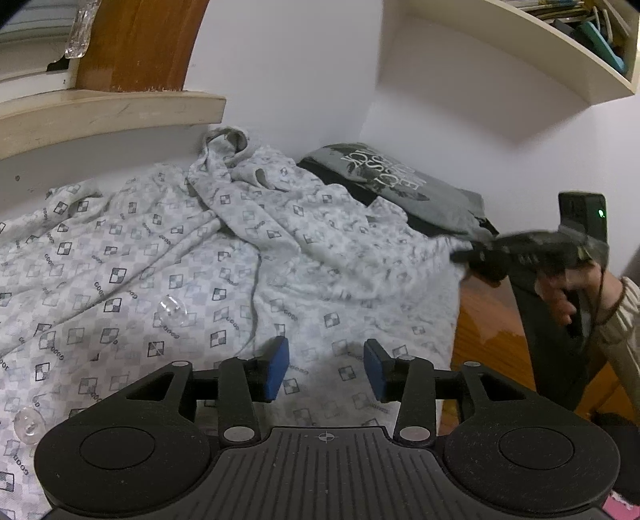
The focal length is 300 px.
Prompt: Check: the spot at pixel x=349, y=66 nearer than 120 cm to camera? Return a boolean.
Response: true

Prompt: Could you estimate how far the spot at pixel x=242, y=263 is from the camera? Round it.
Response: Its depth is about 21 cm.

Prompt: If I drew a straight line from the spot at pixel x=107, y=220 to the spot at pixel x=349, y=61, how long would it be? Round it.
Response: I'd say 51 cm.

Prompt: what depth is the spot at pixel x=303, y=278 at
Round it.
Response: Somewhere near 21 cm.

Prompt: Tell me the distance from the viewpoint to the spot at pixel x=345, y=51. Round it.
Response: Approximately 44 cm.

